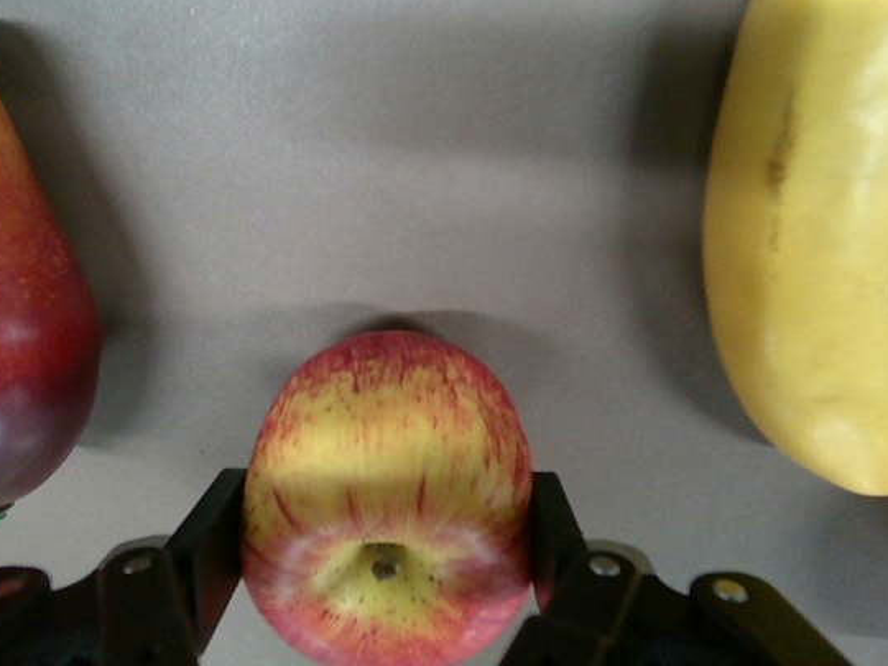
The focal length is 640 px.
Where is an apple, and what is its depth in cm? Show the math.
Location: (387, 489)
Endpoints: (245, 498), (530, 498)
Apparent span = 530 − 245 = 285 px
True span ≈ 6.1 cm
Depth = focal length × true span / apparent span = 640 × 6.1 / 285 = 13.7 cm
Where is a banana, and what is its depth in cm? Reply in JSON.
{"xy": [841, 53], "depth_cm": 12.3}
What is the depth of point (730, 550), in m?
0.205
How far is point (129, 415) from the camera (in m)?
0.196
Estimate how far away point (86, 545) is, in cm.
21.4
